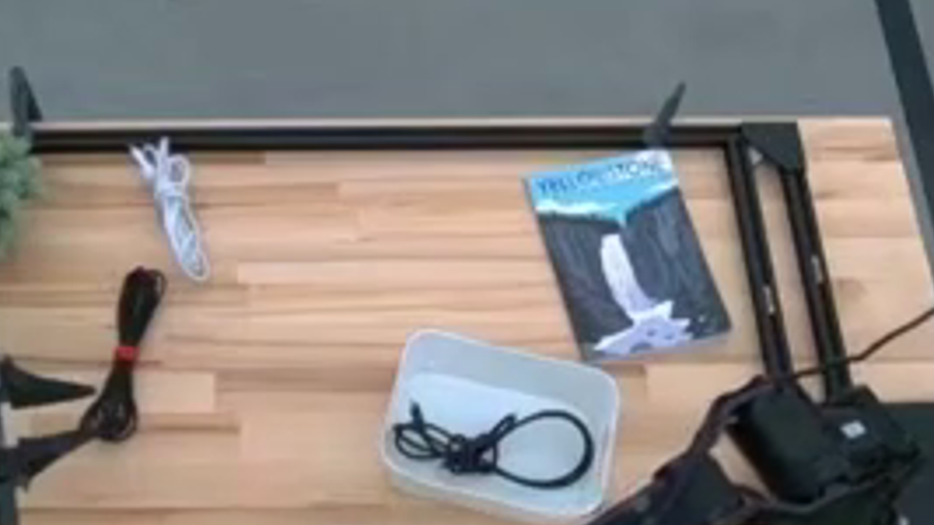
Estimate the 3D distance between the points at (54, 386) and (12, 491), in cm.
10.2
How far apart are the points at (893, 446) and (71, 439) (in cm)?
65.3
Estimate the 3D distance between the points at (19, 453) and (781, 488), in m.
0.560
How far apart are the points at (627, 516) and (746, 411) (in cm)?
11.5
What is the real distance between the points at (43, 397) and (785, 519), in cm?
58.1
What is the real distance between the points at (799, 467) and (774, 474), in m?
0.017
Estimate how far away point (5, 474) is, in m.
0.874
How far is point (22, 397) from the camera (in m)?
0.933
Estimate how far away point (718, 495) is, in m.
0.654
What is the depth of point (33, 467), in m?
0.916
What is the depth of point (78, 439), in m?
0.912
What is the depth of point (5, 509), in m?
0.852
